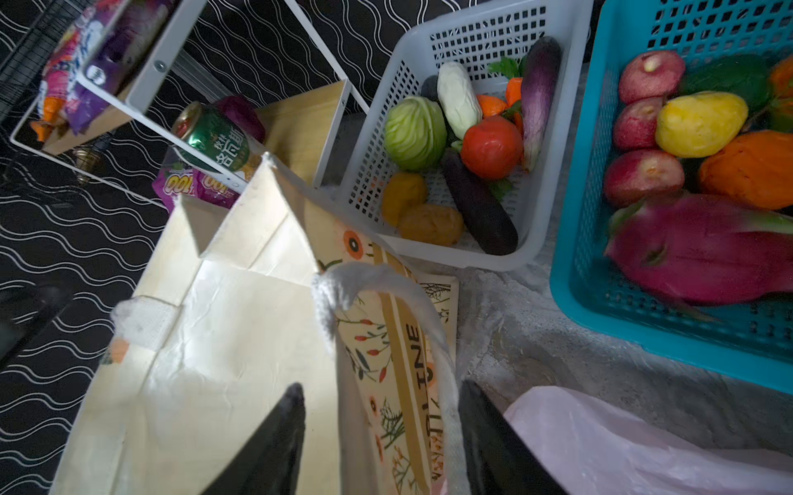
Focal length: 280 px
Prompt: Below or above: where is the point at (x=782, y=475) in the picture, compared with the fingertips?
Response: below

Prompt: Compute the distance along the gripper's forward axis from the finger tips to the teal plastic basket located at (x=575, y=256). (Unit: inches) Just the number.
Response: 5.7

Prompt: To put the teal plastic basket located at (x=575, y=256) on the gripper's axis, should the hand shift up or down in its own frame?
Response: down

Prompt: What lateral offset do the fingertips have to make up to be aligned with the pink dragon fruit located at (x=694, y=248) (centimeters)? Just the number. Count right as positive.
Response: +24.1

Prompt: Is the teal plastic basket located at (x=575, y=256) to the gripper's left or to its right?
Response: right

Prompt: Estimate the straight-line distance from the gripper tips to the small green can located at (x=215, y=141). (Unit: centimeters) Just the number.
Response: 30.1

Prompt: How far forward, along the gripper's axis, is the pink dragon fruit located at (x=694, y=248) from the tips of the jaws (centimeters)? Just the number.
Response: 12.2

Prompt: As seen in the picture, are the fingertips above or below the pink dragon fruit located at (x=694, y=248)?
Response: below

